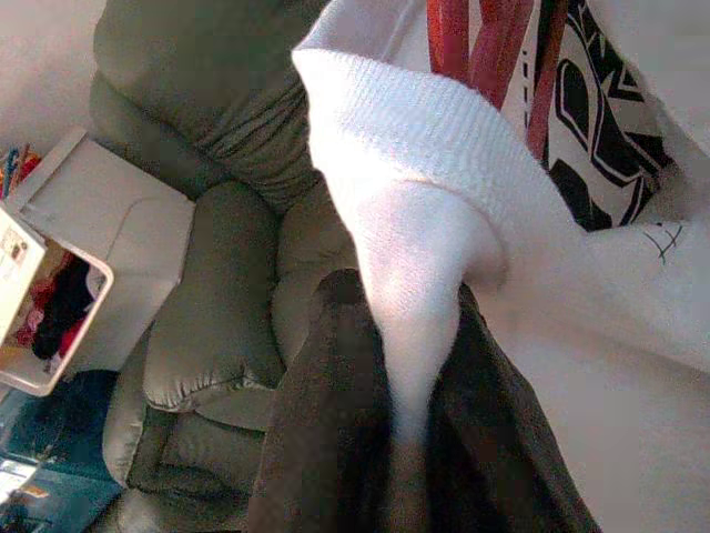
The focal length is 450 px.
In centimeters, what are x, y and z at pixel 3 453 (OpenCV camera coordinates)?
(-57.4, 30.4, 72.1)

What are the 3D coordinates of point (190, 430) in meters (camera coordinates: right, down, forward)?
(-0.273, 0.267, 0.724)

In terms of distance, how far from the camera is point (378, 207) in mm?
63

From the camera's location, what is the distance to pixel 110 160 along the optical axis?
885 millimetres

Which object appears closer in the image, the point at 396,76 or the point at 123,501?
the point at 396,76

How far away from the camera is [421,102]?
6.4 centimetres

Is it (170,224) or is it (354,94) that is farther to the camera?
(170,224)

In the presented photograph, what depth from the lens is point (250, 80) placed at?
86.0 cm

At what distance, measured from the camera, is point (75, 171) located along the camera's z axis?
0.80 meters

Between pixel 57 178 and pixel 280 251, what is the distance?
1.305 ft

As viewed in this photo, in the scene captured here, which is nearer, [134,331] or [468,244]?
[468,244]

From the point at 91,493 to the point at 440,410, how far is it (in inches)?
38.35

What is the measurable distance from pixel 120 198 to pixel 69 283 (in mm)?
176

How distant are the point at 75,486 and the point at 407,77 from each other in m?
0.97

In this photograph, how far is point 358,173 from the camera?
6.5cm

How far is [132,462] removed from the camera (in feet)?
2.35

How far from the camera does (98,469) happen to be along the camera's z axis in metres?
0.77

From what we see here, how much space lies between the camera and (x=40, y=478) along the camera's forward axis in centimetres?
75.6

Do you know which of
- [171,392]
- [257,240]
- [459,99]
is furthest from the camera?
[257,240]

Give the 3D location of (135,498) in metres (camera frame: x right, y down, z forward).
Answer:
(-0.387, 0.404, 0.774)

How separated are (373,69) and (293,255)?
0.76 m

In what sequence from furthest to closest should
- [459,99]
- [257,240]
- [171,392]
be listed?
1. [257,240]
2. [171,392]
3. [459,99]
